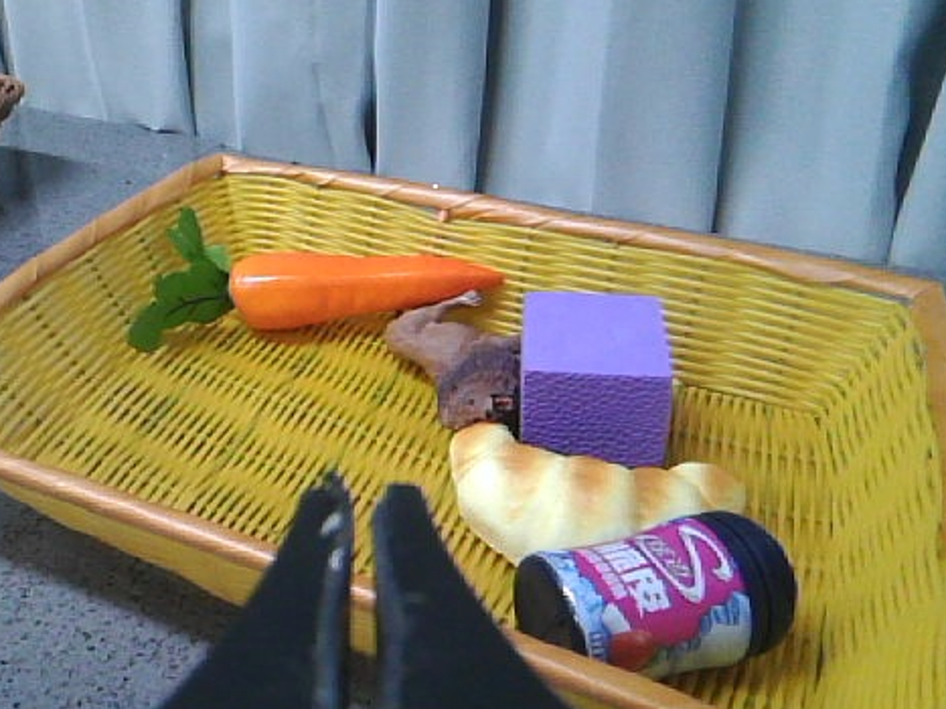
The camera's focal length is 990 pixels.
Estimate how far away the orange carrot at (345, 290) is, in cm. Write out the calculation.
Physical size ≈ 12.3 cm
Edge pixels: (229, 290), (468, 290)
Apparent size = 468 - 229 = 239 px
Distance = focal length · physical size / apparent size = 990 · 12.3 / 239 = 50.9 cm
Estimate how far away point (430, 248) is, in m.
0.54
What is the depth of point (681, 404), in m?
0.48
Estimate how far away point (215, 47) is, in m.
0.77
